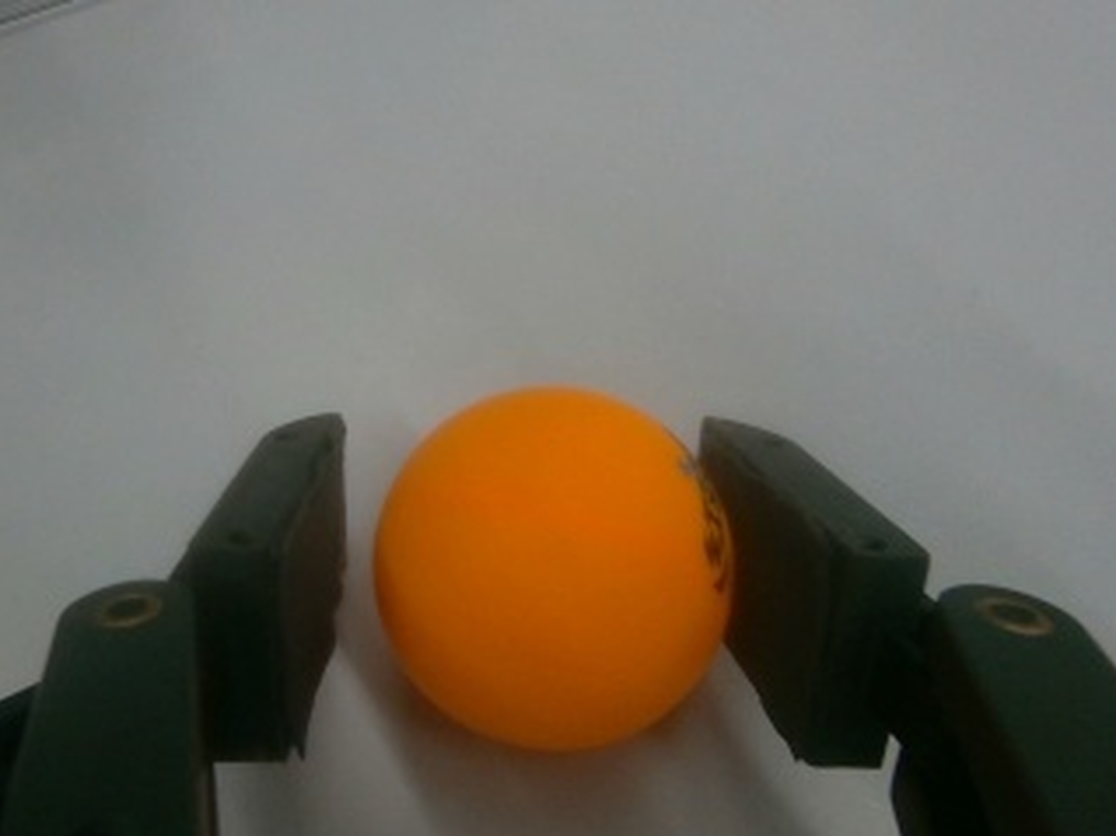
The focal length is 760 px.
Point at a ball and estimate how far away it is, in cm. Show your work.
Pixel: (551, 561)
Edges: (554, 386), (554, 750)
Apparent size = 750 − 386 = 364 px
Physical size ≈ 4.0 cm
Depth = focal length × physical size ÷ apparent size = 760 × 4.0 ÷ 364 = 8.4 cm
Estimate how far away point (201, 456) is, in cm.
12.1
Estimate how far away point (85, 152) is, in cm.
15.4
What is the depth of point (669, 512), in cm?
7.8
